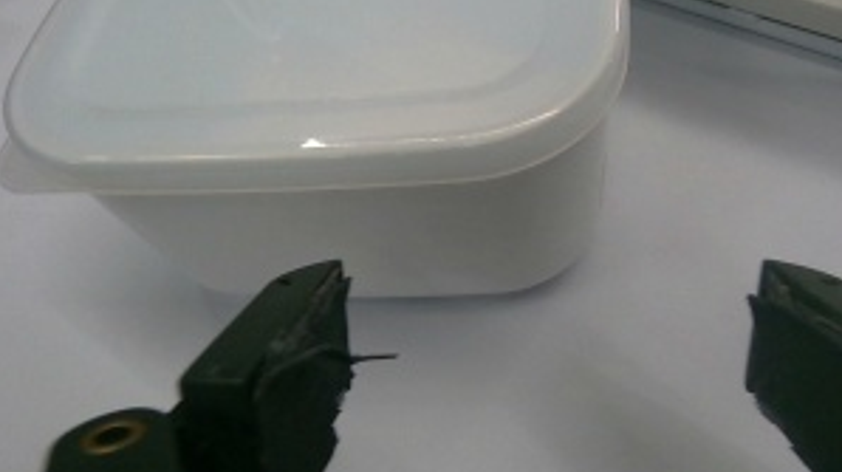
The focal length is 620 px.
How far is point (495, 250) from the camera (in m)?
0.137
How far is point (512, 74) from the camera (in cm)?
11.1
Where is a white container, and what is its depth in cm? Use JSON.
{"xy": [258, 156], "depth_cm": 10.9}
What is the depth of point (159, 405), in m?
0.156
